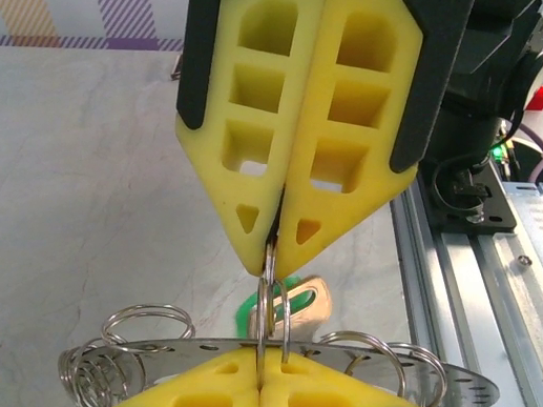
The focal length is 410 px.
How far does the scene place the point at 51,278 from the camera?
0.313 metres

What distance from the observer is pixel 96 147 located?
43.9 cm

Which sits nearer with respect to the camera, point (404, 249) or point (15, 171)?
point (404, 249)

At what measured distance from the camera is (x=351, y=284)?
1.024 feet

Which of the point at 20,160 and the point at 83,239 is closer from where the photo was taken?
the point at 83,239

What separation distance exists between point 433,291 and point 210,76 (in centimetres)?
27.6

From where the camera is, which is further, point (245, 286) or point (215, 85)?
point (245, 286)

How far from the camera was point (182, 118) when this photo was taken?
8.6cm

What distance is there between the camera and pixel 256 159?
0.100m

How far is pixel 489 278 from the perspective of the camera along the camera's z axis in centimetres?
31.9

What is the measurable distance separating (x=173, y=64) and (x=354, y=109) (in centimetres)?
54.6

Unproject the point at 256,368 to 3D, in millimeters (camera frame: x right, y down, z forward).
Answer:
(-3, 32, 79)

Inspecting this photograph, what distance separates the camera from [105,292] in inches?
11.97

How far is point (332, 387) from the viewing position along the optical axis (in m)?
0.072

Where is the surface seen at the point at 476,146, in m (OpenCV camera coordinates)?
(0.179, -0.050, 0.367)

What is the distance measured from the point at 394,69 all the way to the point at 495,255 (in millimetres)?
305

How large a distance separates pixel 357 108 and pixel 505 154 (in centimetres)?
41.1
